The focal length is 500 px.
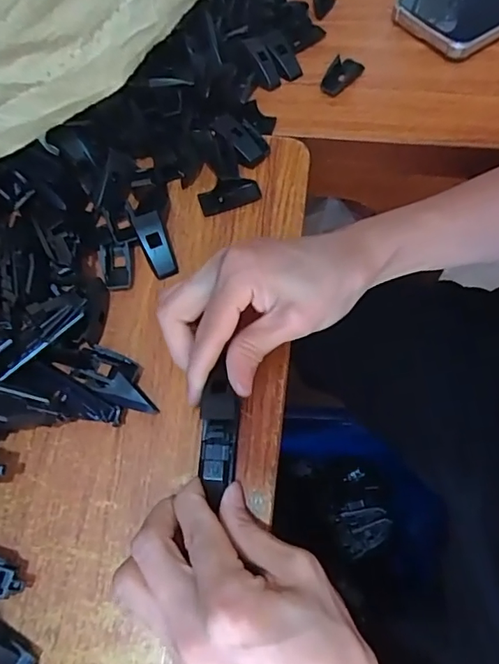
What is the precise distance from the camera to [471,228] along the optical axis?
0.952ft

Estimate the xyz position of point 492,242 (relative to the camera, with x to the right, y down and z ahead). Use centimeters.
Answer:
(14.6, -5.4, 30.1)

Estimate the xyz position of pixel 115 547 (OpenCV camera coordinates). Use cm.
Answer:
(-6.9, 11.1, 25.5)

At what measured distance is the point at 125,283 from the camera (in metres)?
0.32

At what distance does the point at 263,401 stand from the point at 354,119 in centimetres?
23.5

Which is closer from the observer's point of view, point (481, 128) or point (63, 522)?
point (63, 522)

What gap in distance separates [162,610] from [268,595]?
0.04 meters

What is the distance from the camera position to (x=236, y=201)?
34.3cm

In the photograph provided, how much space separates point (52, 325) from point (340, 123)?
257mm

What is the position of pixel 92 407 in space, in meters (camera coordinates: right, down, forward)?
(-0.085, 0.041, 0.268)

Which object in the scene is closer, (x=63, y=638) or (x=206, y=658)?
(x=206, y=658)

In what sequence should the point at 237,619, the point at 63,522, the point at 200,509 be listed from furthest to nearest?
the point at 63,522 > the point at 200,509 > the point at 237,619

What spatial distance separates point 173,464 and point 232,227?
0.527 ft

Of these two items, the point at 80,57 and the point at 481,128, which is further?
the point at 481,128

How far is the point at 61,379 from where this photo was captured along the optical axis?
0.27 metres

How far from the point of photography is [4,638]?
9.07 inches

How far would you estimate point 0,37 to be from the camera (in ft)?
0.88

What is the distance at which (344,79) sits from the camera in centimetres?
39.4

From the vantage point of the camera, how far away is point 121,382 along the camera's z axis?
10.79 inches

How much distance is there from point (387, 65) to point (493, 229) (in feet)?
0.64

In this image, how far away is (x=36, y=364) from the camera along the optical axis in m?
0.28

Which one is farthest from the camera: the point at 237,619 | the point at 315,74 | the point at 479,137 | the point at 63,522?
the point at 315,74

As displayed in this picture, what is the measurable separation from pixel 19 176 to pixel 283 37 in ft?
0.79
